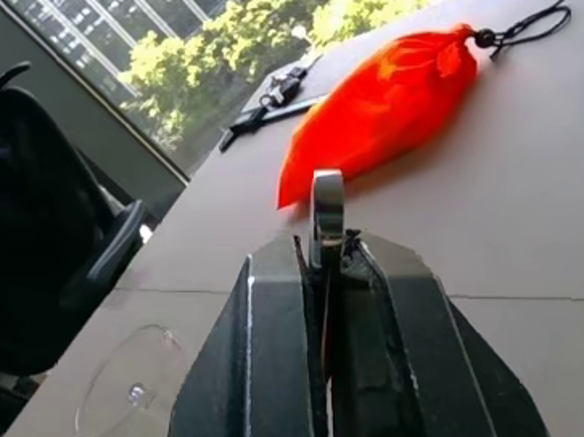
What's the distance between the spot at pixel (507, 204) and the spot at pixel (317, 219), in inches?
12.8 in
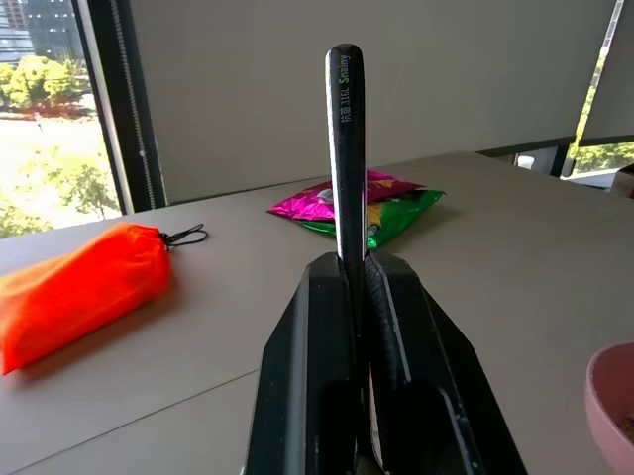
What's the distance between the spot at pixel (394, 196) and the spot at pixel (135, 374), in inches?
16.6 in
